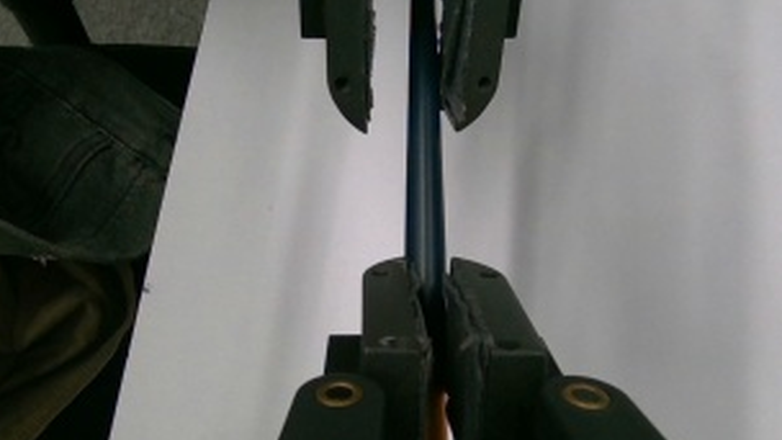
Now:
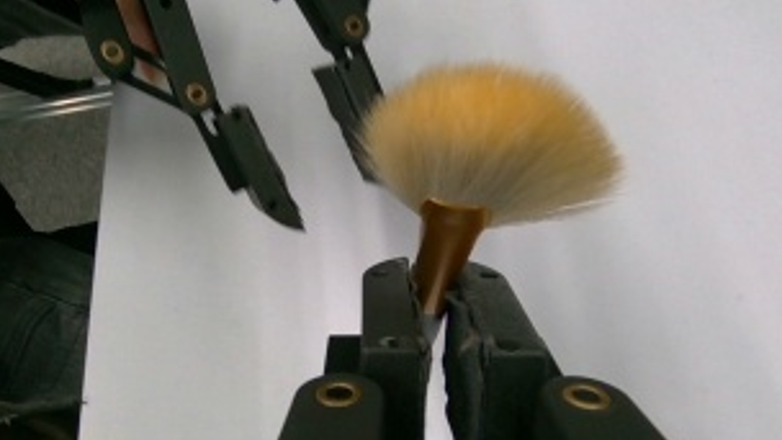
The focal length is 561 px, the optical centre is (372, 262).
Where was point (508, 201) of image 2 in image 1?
moved
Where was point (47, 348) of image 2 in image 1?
[96, 190]
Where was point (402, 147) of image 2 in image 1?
moved
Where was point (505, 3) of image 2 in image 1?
out of view
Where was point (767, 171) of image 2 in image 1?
out of view
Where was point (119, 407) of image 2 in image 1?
[185, 307]
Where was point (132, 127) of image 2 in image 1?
out of view
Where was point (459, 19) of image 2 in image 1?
out of view
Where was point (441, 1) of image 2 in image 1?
out of view
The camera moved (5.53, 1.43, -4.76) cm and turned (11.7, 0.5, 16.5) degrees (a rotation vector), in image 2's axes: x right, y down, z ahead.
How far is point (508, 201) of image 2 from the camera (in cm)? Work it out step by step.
In image 1: it moved, so can't triangulate
Depth by eye ≈ 8.7 cm
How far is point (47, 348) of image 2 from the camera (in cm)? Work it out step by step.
In image 1: (96, 190)
Lens distortion: small
Without the rotation = (96, 190) rotated by (-11.7, -0.5, -16.5) degrees = (95, 387)
Parallax in x = 95 - 47 = 48 px
Pixels from centre = 95 - 372 = -277 px
Depth = (focal length · move right - pixels from centre · move ahead) / parallax = (561 · 5.53 - (-277) · (-4.76)) / 48 = (3102.33 - 1318.52) / 48 = 1783.81 / 48 = 37.2 cm
